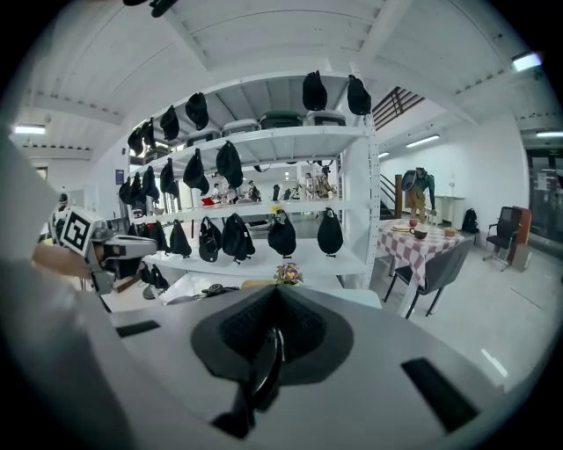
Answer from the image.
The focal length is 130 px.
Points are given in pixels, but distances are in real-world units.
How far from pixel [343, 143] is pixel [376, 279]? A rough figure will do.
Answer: 165 cm
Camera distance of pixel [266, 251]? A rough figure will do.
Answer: 108 cm
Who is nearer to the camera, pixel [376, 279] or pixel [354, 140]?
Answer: pixel [354, 140]
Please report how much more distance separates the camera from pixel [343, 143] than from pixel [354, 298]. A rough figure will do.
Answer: 33 cm
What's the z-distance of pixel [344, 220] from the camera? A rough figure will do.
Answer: 127 cm
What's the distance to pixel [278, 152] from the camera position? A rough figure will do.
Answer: 100 cm
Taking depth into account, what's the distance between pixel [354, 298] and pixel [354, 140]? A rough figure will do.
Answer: 90 cm
